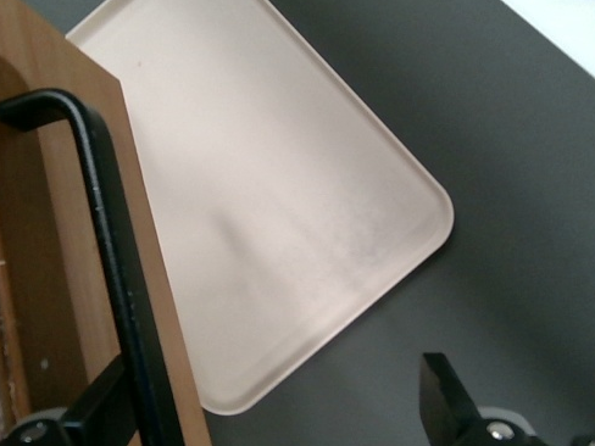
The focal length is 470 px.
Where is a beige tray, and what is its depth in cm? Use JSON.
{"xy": [293, 206], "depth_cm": 41.0}
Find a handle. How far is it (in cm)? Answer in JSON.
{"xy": [35, 109], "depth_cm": 15.6}
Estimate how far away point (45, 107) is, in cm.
15.5
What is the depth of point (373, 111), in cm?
41.3
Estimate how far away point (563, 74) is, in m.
0.40
